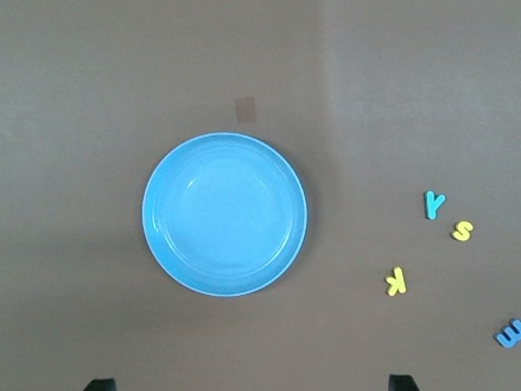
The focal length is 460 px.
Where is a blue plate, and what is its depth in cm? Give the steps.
Pixel: (223, 215)
Endpoints: (141, 214), (307, 214)
Apparent span = 307 − 141 = 166 px
Physical span ≈ 19.9 cm
Depth = focal length × physical span ÷ apparent span = 460 × 19.9 ÷ 166 = 55.1 cm
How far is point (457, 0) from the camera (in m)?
0.55
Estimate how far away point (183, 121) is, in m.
0.56
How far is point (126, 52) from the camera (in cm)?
55.4
